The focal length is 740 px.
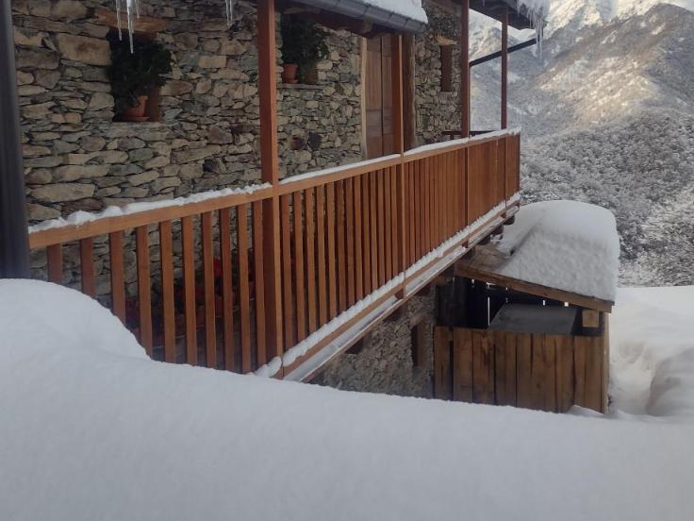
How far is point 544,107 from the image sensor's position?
47451 mm

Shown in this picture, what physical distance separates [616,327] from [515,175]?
5.96 metres

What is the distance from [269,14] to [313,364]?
196 cm

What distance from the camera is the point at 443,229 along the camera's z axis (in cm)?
673

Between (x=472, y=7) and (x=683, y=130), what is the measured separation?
22939 millimetres

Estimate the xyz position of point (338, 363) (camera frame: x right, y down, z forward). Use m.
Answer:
(-0.07, 0.87, 6.37)

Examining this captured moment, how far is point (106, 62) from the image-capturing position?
487 cm

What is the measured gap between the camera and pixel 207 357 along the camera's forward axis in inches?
139

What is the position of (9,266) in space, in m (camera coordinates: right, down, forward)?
(-1.11, 0.02, 2.48)

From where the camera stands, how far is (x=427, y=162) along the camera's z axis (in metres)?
6.07

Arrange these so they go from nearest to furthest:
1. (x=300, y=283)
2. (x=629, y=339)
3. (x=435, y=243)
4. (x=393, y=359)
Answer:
(x=300, y=283) < (x=435, y=243) < (x=393, y=359) < (x=629, y=339)

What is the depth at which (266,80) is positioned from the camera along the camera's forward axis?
12.4 ft

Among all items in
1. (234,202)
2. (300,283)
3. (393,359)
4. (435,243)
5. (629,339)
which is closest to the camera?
(234,202)

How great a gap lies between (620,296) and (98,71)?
47.6 ft

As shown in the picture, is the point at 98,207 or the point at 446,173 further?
the point at 446,173

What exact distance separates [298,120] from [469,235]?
2122 mm

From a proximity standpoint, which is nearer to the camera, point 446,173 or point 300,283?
point 300,283

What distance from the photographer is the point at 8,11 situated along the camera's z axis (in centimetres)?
234

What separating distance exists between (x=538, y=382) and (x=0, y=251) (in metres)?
6.96

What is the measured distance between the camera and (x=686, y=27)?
169ft

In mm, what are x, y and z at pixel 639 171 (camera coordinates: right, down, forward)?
(11156, -3392, 27728)

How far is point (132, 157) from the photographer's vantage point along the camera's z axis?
204 inches

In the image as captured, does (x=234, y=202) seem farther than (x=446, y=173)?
No
